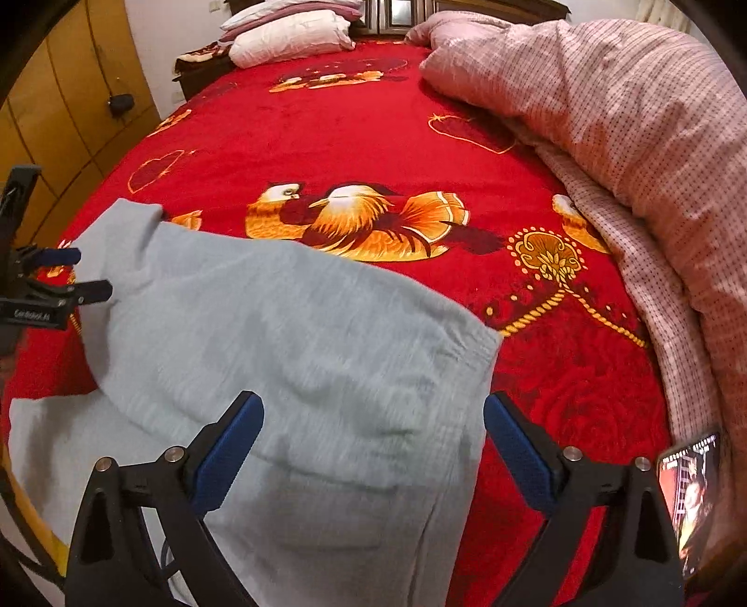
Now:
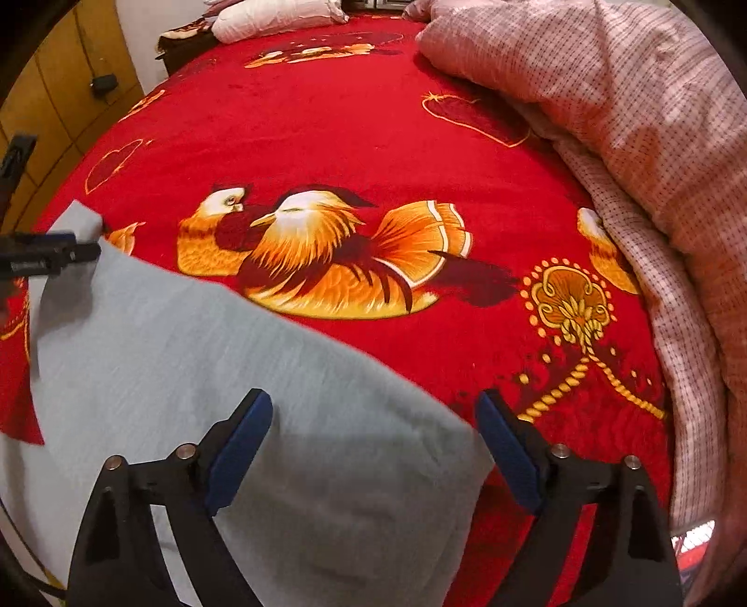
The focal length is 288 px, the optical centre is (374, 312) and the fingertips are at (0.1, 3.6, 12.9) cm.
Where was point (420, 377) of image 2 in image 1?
[441, 289]
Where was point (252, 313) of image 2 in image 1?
[320, 255]
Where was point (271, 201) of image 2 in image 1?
[322, 192]
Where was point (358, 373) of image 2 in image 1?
[398, 286]
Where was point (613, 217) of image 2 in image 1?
[582, 198]
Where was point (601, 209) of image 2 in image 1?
[572, 193]
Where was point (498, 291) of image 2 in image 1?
[491, 246]
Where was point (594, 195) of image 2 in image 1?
[566, 184]
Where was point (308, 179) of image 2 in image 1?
[348, 178]
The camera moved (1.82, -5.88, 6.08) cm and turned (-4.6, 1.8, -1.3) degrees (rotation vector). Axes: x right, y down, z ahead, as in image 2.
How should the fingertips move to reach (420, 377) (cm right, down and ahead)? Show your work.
Same point in image 1: (441, 289)
Lens distortion: small
With the camera's turn undone = (441, 289) rotated by (4.6, -1.8, 1.3) degrees = (433, 267)
Disparity in y = 267 - 377 = -110 px
Pixels from centre = 267 - 312 = -45 px
Depth = (focal length * move down - pixels from centre * move ahead) / disparity = (288 * (-5.88) - (-45) * 6.08) / (-110) = (-1693.44 - (-273.6)) / (-110) = -1419.84 / (-110) = 12.9 cm
Right of the camera = (x - centre x) * depth / focal length = (420 - 374) * 12.9 / 288 = 2.1 cm
Down from the camera = (y - centre y) * depth / focal length = (377 - 312) * 12.9 / 288 = 2.9 cm
Offset = (right, down, depth) - fingertips = (2.1, 2.9, 12.9) - (0.1, 3.6, 12.9) = (2.0, -0.7, 0.0) cm
Is that point where the fingertips would close? maybe
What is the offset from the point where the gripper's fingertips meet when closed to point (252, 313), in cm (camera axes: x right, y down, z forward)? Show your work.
Same point in image 1: (320, 255)
Lens distortion: small
With the camera's turn undone = (320, 255) rotated by (4.6, -1.8, 1.3) degrees = (311, 229)
Disparity in y = 229 - 313 = -84 px
Pixels from centre = 229 - 312 = -83 px
Depth = (focal length * move down - pixels from centre * move ahead) / disparity = (288 * (-5.88) - (-83) * 6.08) / (-84) = (-1693.44 - (-504.64)) / (-84) = -1188.8 / (-84) = 14.2 cm
Right of the camera: about -6.4 cm
Down from the camera: about 0.0 cm
Offset = (right, down, depth) - fingertips = (-6.4, 0.0, 14.2) - (0.1, 3.6, 12.9) = (-6.5, -3.6, 1.3) cm
Is that point where the fingertips would close? no
